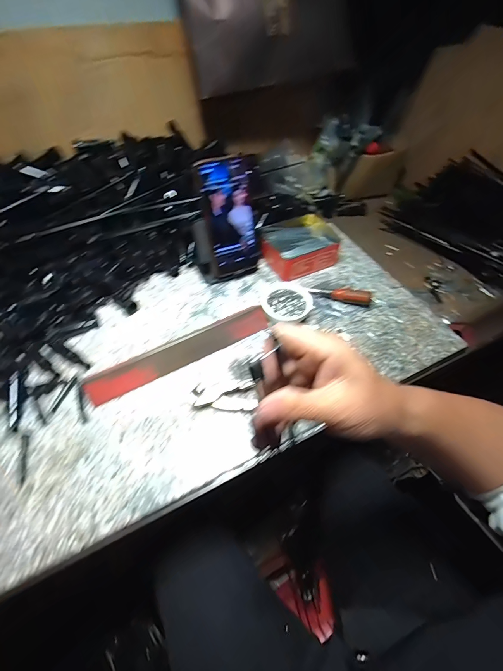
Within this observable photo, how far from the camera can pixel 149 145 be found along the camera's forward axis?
1.876 feet

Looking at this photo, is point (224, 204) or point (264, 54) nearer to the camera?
point (224, 204)

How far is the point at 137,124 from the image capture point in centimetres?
57.7

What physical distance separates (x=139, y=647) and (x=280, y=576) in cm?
47.9

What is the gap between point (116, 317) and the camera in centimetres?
47.0

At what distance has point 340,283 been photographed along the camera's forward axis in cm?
53.2

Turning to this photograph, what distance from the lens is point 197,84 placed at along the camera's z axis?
1.800 feet

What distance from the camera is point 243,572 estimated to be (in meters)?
0.435

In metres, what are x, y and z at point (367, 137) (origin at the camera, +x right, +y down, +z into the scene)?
(0.246, -0.418, 0.641)

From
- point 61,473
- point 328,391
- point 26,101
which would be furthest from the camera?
point 26,101

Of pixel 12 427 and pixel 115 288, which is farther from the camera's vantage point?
pixel 115 288

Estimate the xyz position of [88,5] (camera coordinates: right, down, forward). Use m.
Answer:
(-0.294, -0.593, 0.544)

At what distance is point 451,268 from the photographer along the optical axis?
60.0 centimetres

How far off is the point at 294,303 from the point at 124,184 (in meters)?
0.361

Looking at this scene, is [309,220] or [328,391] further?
[309,220]

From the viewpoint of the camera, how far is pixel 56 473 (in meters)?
0.333

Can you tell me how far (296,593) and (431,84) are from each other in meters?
1.066

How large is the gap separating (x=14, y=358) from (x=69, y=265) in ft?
0.526

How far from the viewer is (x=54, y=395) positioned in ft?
1.262

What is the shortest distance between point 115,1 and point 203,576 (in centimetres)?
96.4

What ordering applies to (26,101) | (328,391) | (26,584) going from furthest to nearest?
(26,101), (26,584), (328,391)

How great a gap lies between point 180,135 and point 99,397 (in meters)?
0.539

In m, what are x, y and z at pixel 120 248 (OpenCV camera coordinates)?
(-0.219, -0.145, 0.505)
